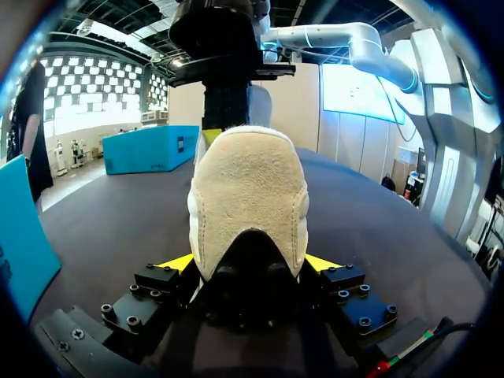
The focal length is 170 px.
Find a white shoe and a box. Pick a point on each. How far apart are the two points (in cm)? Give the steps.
White shoe: pixel (249, 184), depth ≈ 7.8 cm
Box: pixel (158, 149), depth ≈ 43.1 cm
Offset across the image ≈ 30.2 cm
Depth offset = 43.1 - 7.8 = 35.3 cm
Total distance = √(offset across the image² + depth offset²) = √(30.2² + 35.3²) = 46.5 cm
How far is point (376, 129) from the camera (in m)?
1.902
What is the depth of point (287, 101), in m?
1.968
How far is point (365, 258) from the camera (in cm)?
14.4
